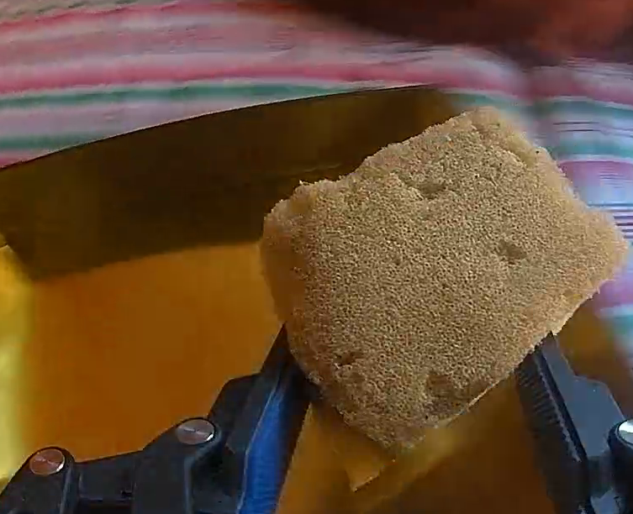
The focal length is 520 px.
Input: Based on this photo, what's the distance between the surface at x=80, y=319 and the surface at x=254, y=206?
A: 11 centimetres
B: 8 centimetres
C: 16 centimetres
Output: A
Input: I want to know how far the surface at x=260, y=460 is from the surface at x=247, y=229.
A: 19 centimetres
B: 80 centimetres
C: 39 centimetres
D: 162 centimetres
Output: A
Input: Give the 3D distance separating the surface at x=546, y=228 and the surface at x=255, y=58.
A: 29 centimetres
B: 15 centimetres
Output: A
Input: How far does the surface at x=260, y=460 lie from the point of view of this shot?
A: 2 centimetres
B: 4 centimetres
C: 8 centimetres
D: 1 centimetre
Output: C
